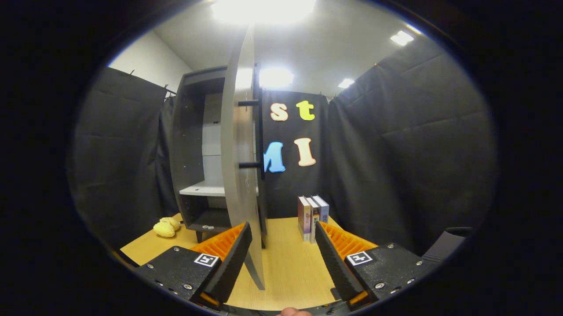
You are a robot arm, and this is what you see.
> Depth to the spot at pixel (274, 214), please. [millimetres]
about 1206 mm
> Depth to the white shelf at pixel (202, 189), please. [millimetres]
about 542 mm
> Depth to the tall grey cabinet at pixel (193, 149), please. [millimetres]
about 648 mm
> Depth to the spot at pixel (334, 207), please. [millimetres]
about 1219 mm
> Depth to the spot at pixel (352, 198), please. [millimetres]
about 996 mm
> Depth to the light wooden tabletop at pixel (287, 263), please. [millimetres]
about 426 mm
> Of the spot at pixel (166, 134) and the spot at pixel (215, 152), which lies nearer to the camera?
the spot at pixel (215, 152)
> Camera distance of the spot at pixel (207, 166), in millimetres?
about 746 mm
